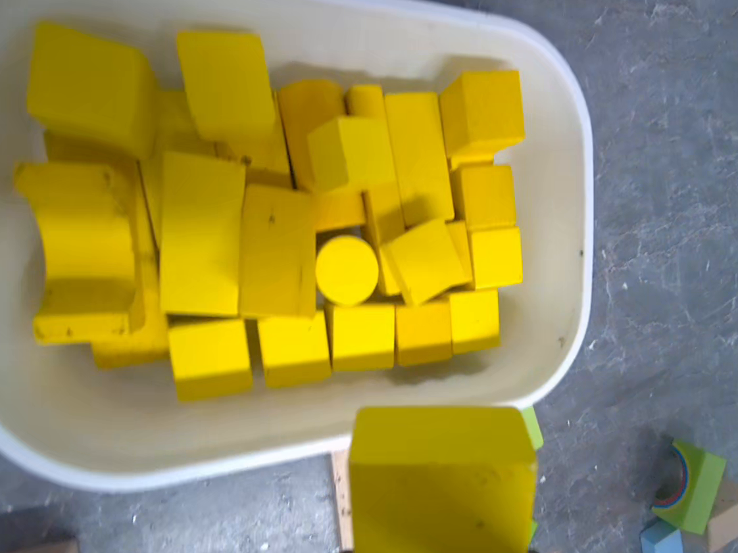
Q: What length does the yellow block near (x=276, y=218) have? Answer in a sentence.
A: The real-world length of the yellow block near (x=276, y=218) comes to approximately 5.4 cm.
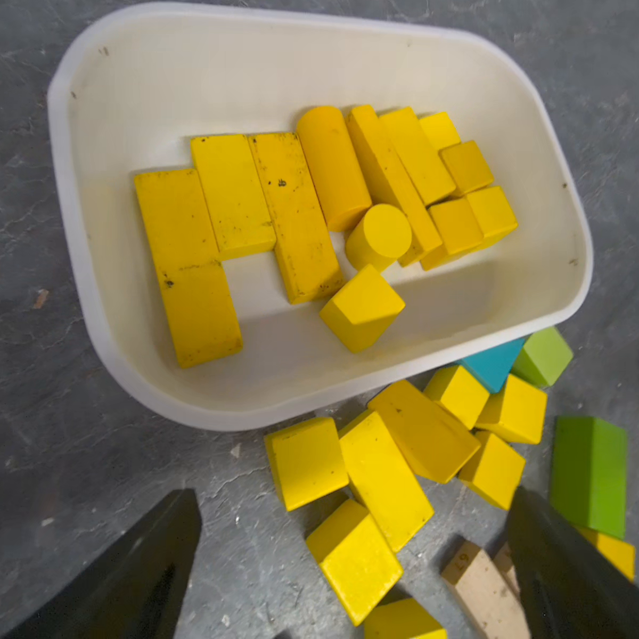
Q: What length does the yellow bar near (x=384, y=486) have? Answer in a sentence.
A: The real-world length of the yellow bar near (x=384, y=486) comes to approximately 6.2 cm.
